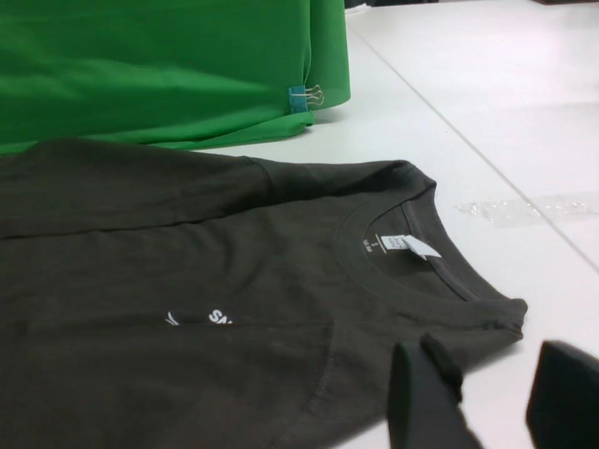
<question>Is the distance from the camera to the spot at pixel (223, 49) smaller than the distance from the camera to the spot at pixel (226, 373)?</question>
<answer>No</answer>
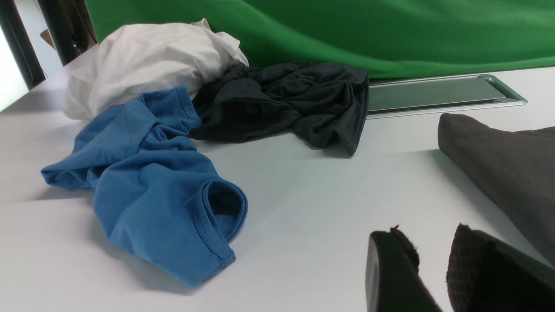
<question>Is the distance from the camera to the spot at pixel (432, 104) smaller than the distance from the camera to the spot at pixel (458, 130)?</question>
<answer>No</answer>
